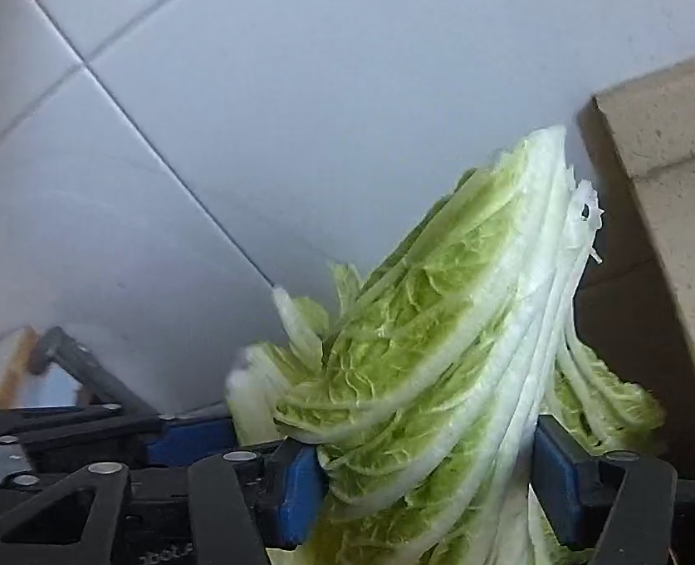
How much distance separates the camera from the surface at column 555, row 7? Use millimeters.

231 millimeters, roughly.

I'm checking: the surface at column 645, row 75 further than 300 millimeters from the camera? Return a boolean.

false

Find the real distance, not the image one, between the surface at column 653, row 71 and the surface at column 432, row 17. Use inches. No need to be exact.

Approximately 4 inches.

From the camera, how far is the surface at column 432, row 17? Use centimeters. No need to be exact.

Depth: 24 centimeters.

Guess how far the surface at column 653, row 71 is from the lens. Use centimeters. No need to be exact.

About 24 centimeters from the camera.

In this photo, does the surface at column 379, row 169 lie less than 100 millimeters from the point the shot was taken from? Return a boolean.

false

